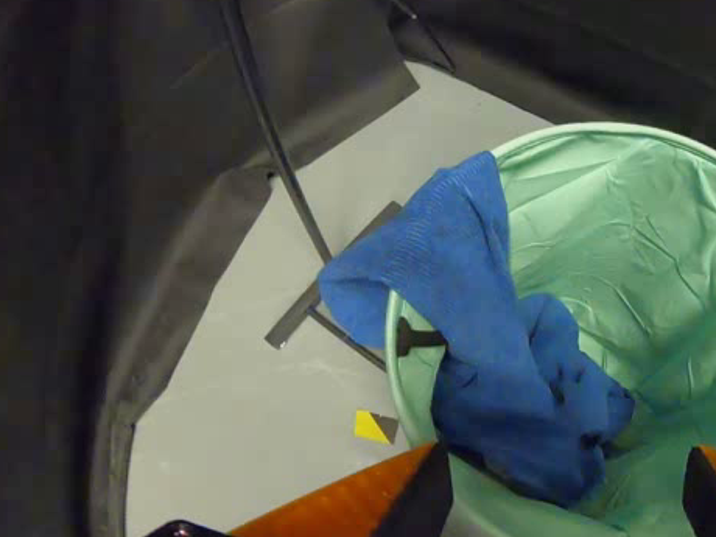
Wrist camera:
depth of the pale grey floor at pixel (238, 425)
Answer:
roughly 72.9 centimetres
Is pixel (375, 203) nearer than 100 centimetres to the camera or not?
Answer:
yes
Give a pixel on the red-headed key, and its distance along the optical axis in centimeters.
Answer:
no red-headed key in view
